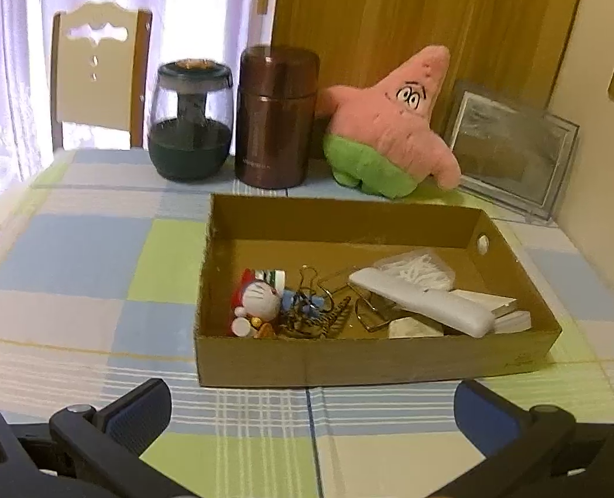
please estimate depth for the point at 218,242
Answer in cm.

49.8 cm

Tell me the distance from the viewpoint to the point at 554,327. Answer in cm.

37.1 cm

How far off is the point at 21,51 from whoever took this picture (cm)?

118.0 cm

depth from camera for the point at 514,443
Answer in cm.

7.4 cm

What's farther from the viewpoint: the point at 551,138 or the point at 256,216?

The point at 551,138

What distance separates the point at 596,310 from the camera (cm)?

49.3 cm

